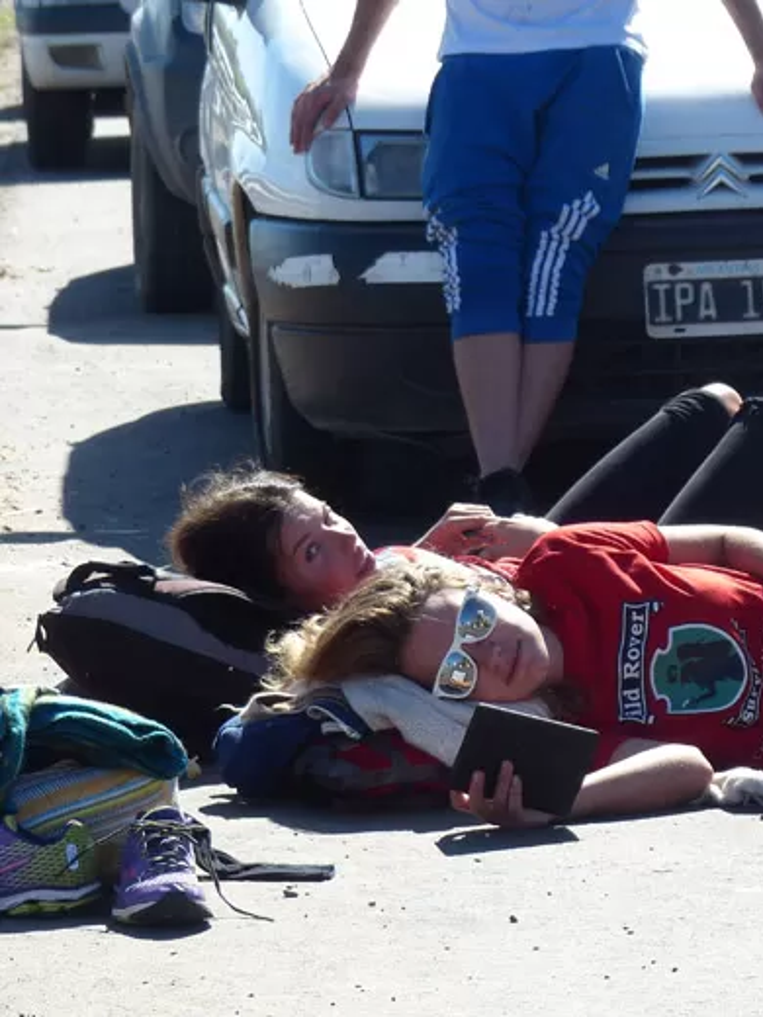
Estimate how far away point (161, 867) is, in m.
7.468
